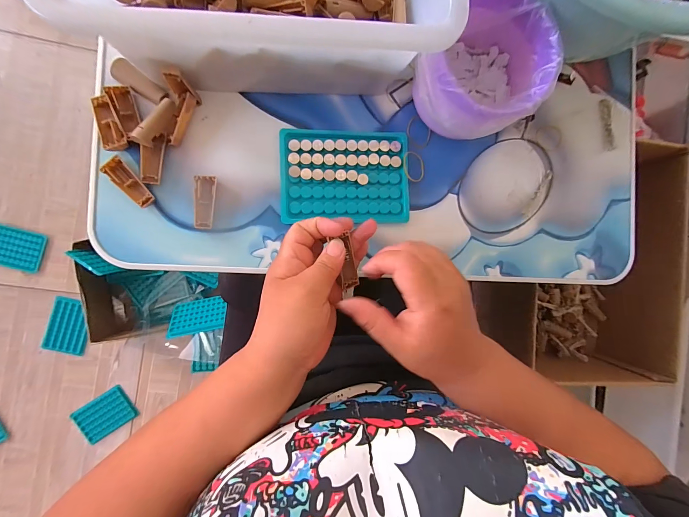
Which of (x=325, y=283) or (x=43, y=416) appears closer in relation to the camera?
(x=325, y=283)

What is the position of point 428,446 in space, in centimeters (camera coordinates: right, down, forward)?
(5.4, 11.9, 19.5)

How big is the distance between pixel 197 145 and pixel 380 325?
24.5 cm

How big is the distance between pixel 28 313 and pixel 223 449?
2.827 feet

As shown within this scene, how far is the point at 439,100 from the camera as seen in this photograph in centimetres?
26.5

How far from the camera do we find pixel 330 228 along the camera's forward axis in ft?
0.851

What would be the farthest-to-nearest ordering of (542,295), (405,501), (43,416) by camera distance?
(43,416)
(542,295)
(405,501)

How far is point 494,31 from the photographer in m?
0.290

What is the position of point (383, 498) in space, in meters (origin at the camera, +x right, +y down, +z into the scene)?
(0.023, 0.140, 0.179)

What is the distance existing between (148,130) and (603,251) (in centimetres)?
50.5

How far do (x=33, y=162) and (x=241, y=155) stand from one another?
87.7 centimetres

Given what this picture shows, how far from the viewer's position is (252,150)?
311 mm

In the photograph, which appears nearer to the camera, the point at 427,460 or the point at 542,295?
the point at 427,460

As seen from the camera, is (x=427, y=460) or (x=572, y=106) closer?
(x=427, y=460)

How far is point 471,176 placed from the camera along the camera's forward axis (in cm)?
34.2

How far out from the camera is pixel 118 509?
0.668 feet

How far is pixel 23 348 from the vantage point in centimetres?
74.2

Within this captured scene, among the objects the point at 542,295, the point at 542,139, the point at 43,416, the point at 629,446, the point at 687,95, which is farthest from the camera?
the point at 687,95

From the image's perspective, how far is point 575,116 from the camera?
37.1 cm

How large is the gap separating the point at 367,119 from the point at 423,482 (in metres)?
0.319

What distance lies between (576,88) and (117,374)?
1062mm

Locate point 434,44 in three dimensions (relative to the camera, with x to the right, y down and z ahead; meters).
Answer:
(0.069, -0.165, 0.237)

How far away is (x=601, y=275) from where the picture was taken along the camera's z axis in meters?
0.362
